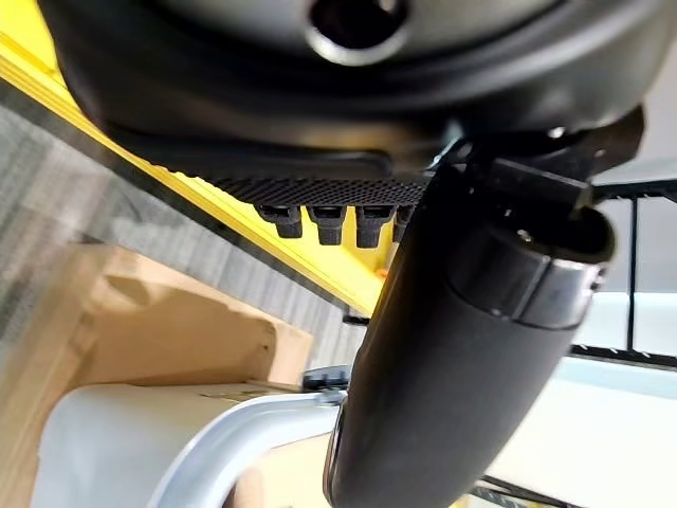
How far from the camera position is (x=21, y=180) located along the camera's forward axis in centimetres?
42.2

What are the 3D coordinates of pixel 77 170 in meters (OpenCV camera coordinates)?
(-0.405, -0.146, 0.471)

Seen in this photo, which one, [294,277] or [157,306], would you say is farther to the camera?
[294,277]

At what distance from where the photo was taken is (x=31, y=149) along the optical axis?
0.427 meters

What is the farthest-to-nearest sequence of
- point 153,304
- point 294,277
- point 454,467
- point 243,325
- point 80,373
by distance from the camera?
1. point 294,277
2. point 243,325
3. point 153,304
4. point 80,373
5. point 454,467

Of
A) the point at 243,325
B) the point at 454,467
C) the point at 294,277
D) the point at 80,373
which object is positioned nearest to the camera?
the point at 454,467

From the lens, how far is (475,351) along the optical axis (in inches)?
2.42

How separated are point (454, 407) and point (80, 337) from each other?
422 millimetres

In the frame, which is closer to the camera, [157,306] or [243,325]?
[157,306]

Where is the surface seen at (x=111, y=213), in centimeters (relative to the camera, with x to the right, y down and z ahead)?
(-38.1, -8.9, 50.8)

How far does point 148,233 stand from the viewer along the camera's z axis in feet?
1.809

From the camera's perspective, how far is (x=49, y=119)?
1.436ft

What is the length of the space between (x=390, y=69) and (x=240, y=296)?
71.9cm

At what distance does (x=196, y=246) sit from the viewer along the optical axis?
2.040 ft

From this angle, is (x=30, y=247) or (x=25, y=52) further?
(x=30, y=247)

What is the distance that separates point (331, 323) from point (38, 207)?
28.02 inches

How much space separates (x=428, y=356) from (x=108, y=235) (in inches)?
23.54

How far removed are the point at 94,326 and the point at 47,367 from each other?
2.15 inches

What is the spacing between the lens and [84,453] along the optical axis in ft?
0.756

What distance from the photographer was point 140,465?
0.173m

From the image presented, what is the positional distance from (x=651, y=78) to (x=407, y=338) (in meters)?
0.057

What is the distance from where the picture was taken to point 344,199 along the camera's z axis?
0.088 meters

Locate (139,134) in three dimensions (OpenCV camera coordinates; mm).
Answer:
(-37, -23, 55)
